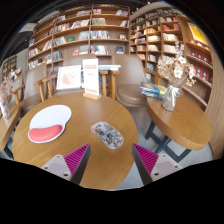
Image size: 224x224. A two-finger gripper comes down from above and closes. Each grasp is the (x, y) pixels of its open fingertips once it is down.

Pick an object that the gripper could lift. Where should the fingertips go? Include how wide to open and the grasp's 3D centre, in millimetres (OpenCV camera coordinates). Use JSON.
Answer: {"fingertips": [[95, 139], [116, 128]], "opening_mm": 83, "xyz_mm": [-17, 71, 276]}

